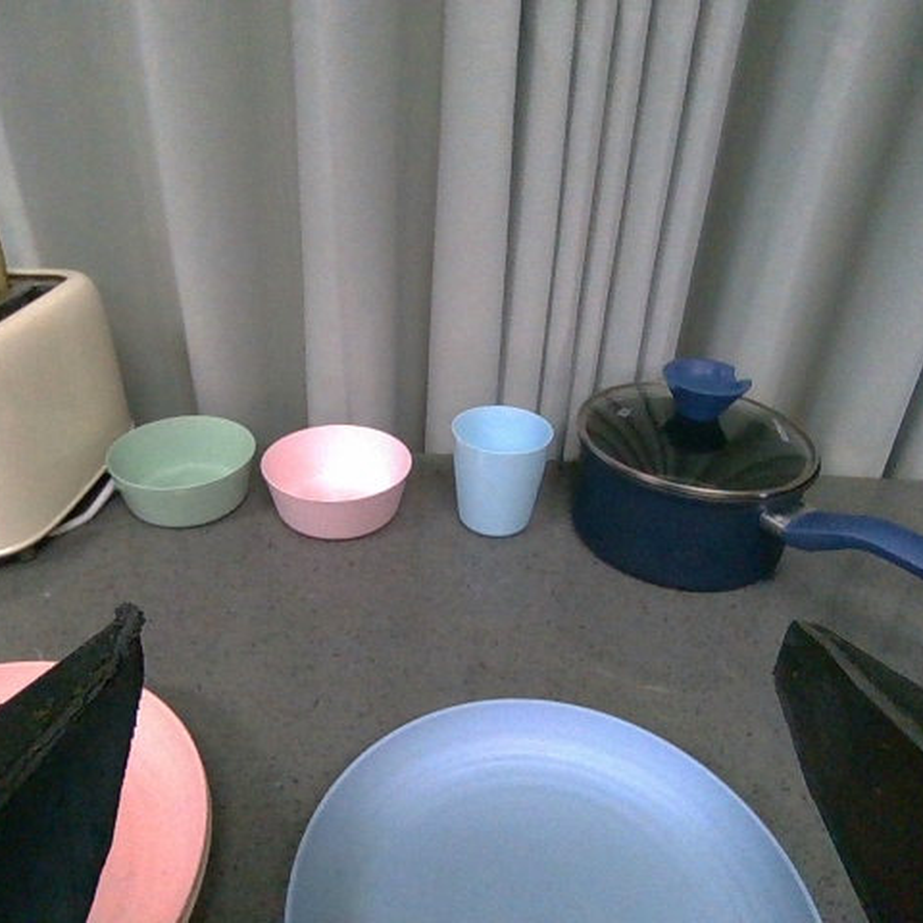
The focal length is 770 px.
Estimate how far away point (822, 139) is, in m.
0.55
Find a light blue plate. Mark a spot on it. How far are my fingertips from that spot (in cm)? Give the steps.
Where the fingertips would meet: at (450, 642), depth ≈ 10.0 cm
Light blue plate: at (545, 827), depth ≈ 37.4 cm
Forward = object depth - fingertip depth = 37.4 - 10.0 = 27.4 cm
Right of the fingertips ≈ 6.8 cm
Down from the fingertips ≈ 15.3 cm
Total distance = √(forward² + right² + down²) = √(27.4² + 6.8² + 15.3²) = 32.1 cm
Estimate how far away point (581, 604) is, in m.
0.53
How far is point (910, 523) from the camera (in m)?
0.62
